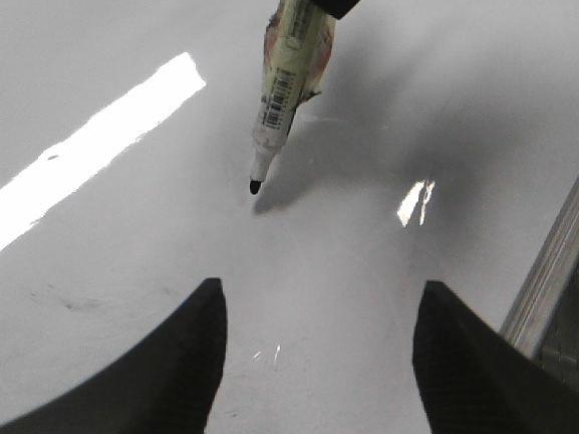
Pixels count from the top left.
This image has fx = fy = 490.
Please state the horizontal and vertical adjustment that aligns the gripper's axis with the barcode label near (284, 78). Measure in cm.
left: 1.3 cm / up: 3.9 cm
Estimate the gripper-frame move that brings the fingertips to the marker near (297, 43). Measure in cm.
left: 0.7 cm / up: 5.2 cm / forward: 9.3 cm
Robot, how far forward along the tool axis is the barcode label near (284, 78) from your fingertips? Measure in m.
approx. 0.096 m
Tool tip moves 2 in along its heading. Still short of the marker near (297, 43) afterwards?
yes
